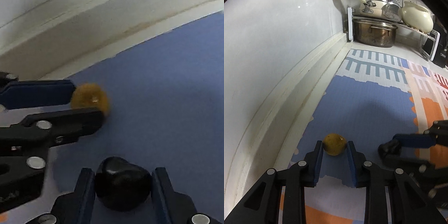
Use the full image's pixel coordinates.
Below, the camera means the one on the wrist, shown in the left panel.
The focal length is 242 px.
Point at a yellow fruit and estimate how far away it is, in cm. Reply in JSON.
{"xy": [91, 97], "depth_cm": 16.1}
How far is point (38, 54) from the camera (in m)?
0.211
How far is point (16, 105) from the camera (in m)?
0.148
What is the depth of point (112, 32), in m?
0.223
